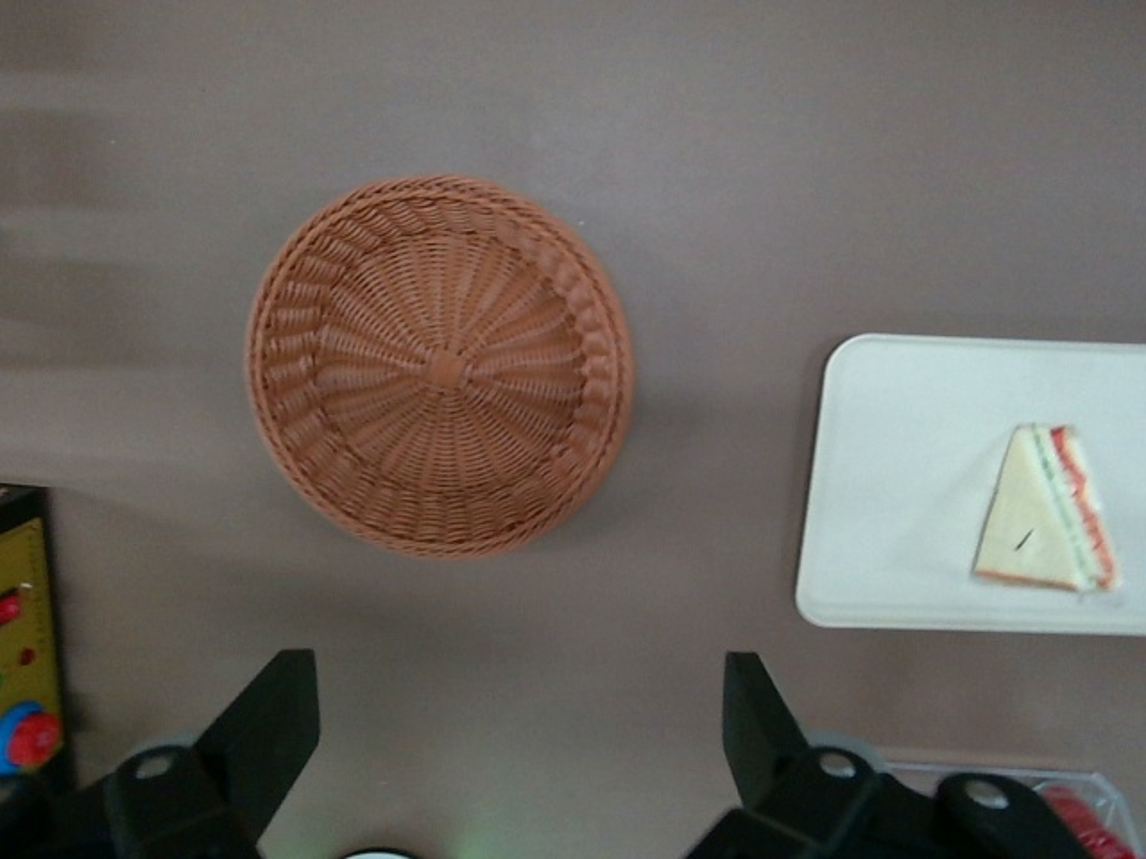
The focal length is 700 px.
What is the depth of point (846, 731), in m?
0.674
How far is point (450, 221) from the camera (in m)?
0.530
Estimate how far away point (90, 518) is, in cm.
61.3
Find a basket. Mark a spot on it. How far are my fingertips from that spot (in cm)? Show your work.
Where the fingertips would meet: at (526, 661), depth ≈ 16.3 cm
Basket: at (439, 357), depth ≈ 56.7 cm
Forward = object depth - fingertip depth = 56.7 - 16.3 = 40.4 cm
Right of the fingertips ≈ -10.1 cm
Down from the fingertips ≈ -11.9 cm
Total distance = sqrt(forward^2 + right^2 + down^2) = sqrt(40.4^2 + (-10.1)^2 + (-11.9)^2) = 43.3 cm
